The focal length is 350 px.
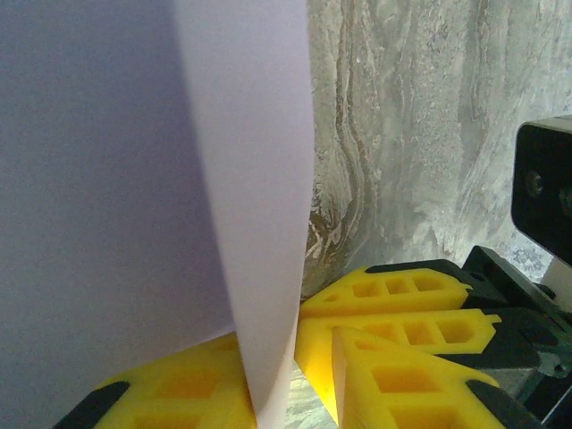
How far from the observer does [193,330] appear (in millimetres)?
100

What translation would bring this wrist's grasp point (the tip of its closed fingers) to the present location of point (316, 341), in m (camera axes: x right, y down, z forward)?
(0.007, 0.006, 0.021)

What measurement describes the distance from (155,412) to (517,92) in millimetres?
326

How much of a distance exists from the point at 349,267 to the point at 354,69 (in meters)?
0.081

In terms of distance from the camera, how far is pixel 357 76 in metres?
0.110

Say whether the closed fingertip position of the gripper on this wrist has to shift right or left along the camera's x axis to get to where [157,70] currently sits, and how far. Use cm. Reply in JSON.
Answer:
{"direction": "left", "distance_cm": 2.6}

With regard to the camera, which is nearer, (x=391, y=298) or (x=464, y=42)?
(x=391, y=298)

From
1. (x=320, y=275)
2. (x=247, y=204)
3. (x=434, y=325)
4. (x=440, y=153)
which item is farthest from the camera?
(x=440, y=153)

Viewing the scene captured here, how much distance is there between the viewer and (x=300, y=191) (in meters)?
0.106

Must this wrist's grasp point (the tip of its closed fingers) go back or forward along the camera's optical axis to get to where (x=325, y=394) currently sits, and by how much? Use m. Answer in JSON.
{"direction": "forward", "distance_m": 0.021}

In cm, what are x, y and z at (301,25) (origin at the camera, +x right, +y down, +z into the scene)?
(0.3, -4.6, 8.5)

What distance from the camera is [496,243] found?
1.533 ft

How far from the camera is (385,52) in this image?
118 millimetres

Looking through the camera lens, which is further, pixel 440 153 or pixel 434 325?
pixel 440 153

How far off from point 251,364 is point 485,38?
0.201 meters

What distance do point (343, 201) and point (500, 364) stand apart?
6.9cm

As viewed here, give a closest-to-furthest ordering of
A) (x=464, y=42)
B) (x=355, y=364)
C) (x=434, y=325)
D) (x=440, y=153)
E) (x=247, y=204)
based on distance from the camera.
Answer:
1. (x=355, y=364)
2. (x=247, y=204)
3. (x=434, y=325)
4. (x=464, y=42)
5. (x=440, y=153)

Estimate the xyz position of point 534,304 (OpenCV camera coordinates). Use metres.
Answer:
(0.085, 0.031, 0.121)

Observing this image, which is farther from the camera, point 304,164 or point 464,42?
point 464,42

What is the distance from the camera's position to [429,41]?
0.452 feet

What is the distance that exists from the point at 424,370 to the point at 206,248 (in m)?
0.055

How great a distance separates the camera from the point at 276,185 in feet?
0.312

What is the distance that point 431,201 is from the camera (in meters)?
0.204

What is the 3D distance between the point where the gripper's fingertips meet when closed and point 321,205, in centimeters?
4.7

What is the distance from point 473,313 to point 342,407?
6.8 centimetres

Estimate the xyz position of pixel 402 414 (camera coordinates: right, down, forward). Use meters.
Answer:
(0.018, 0.033, 0.057)

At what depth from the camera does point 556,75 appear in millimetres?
381
